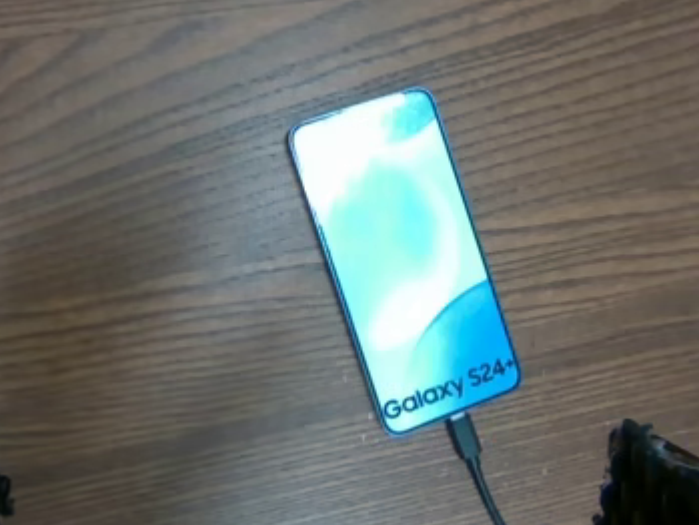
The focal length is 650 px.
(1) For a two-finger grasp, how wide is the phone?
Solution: 0.073 metres
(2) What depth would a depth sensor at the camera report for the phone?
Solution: 0.315 metres
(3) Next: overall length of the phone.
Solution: 0.157 metres
